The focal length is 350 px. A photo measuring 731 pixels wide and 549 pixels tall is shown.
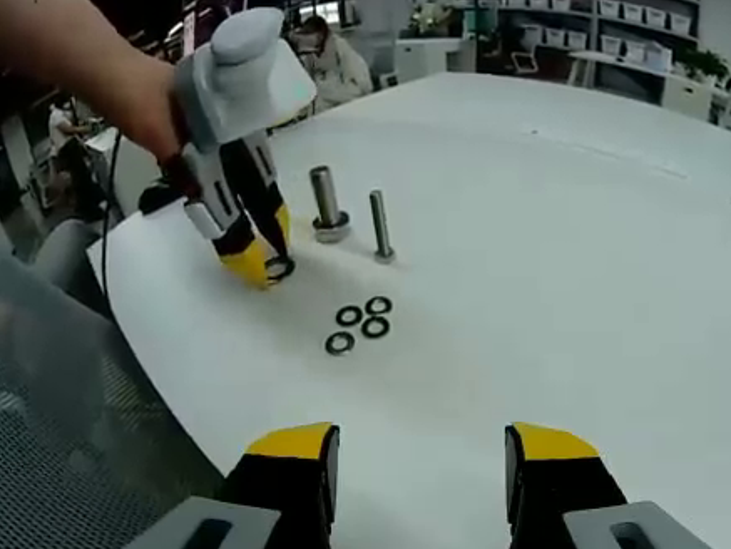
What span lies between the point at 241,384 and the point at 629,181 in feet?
1.55

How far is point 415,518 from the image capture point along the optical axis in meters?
0.14

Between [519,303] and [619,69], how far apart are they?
187.34 inches

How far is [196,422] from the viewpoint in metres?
0.20

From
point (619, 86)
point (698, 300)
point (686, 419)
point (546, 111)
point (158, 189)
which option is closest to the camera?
point (686, 419)

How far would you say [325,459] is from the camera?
0.09 m

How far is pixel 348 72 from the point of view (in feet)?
7.04

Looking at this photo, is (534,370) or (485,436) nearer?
(485,436)

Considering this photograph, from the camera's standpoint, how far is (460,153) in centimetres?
45.2

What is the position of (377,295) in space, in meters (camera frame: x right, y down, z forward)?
(0.009, 0.016, 0.263)

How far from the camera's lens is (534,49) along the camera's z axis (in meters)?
3.54

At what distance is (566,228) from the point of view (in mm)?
289

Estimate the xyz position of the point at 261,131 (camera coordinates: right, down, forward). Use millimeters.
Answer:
(-87, -116, 265)

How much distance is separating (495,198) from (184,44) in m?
0.99

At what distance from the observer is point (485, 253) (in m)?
0.28

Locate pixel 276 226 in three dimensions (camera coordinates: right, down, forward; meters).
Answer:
(-0.077, -0.041, 0.299)

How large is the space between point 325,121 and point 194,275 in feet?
1.63

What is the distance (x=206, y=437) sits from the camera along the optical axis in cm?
18.9

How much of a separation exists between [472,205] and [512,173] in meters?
0.10

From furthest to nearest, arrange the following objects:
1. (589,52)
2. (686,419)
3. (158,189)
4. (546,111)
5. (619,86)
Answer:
1. (619,86)
2. (589,52)
3. (546,111)
4. (158,189)
5. (686,419)

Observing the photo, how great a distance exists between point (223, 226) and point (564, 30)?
16.774 feet

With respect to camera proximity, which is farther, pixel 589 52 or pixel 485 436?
pixel 589 52

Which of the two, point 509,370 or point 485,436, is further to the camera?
point 509,370
